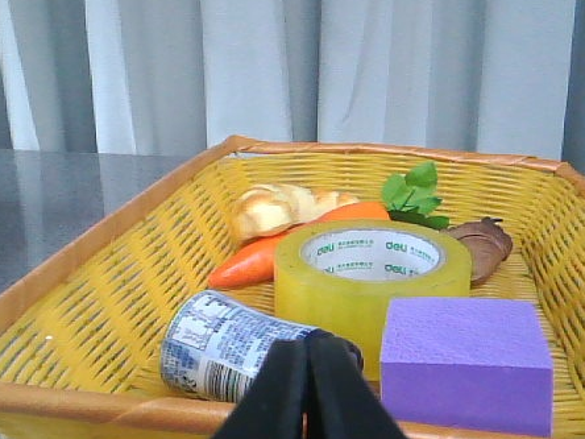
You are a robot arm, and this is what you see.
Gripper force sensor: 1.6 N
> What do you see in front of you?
I see a woven basket holding a roll of tape, a rectangular block, a can-like cylinder, a carrot and some other food-like items, with a curtain behind it.
> What's the range from the camera to the purple block at (467, 343)?
24.7 centimetres
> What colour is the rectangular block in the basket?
The block is purple.
> Estimate how far the yellow basket at (61, 310) lies from the tin at (225, 346) in the physical scene.
7.6 centimetres
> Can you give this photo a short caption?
A basket of assorted objects in front of a pale curtain.
> Compare the depth of the tin at (225, 346) and point (417, 392). Which is farther?
the tin at (225, 346)
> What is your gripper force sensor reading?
My gripper force sensor reads 1.6 N.
> Give an estimate of the distance between the purple block at (467, 343) and point (153, 360).
17.5 centimetres
